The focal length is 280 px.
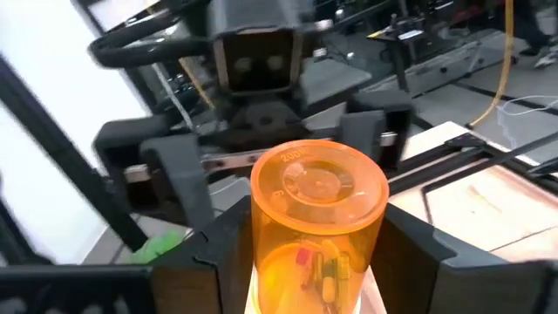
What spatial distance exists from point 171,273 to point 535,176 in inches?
23.94

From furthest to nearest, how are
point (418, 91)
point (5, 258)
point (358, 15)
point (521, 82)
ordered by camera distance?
point (358, 15) → point (418, 91) → point (521, 82) → point (5, 258)

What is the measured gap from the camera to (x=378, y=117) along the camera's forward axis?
0.170m

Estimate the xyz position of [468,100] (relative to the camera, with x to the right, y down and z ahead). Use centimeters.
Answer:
(159.1, -48.3, 243.6)

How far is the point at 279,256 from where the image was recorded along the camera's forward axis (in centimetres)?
8.1

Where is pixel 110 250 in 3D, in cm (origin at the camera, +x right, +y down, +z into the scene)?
(-162.2, 87.4, 259.6)

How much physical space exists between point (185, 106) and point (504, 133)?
3.120 m

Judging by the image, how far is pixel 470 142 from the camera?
0.592 metres

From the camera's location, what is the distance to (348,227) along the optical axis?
75mm

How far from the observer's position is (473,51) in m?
3.003

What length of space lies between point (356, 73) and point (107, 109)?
2925mm

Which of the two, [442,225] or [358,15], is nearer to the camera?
[442,225]

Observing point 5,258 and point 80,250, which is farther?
point 80,250

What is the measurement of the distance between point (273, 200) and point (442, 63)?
12.414ft

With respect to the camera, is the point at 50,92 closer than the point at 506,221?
No

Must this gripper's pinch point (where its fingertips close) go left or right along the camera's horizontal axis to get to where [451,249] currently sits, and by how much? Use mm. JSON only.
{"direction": "right", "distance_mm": 27}

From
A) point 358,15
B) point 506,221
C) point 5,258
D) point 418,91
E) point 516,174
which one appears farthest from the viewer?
point 358,15

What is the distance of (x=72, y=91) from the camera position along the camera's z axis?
268.8 centimetres

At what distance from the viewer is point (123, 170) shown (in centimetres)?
15.5

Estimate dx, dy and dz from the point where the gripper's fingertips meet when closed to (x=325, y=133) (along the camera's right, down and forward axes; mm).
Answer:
(16, -34, 74)

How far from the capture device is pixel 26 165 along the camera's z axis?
7.276 feet

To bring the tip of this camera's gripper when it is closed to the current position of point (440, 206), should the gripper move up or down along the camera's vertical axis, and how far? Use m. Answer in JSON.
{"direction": "down", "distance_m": 0.071}

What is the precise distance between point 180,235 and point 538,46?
3233mm

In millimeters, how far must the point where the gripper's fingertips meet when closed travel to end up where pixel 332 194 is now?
27

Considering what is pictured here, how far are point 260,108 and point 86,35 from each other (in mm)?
3557

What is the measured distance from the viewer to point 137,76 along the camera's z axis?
10.674ft

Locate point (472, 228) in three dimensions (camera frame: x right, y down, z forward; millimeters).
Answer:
(296, 114, 445)
